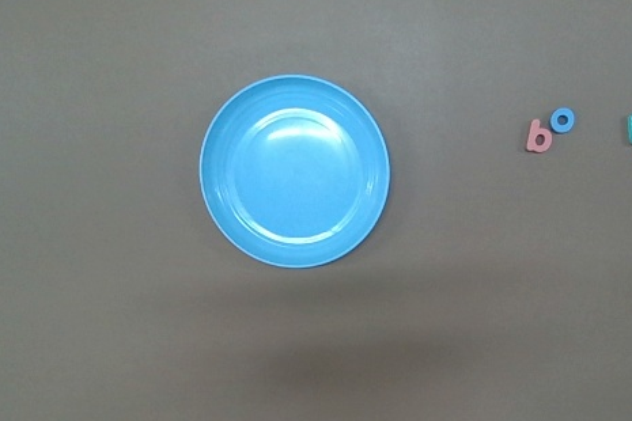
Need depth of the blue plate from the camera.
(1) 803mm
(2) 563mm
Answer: 2
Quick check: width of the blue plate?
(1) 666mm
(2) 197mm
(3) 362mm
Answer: 2
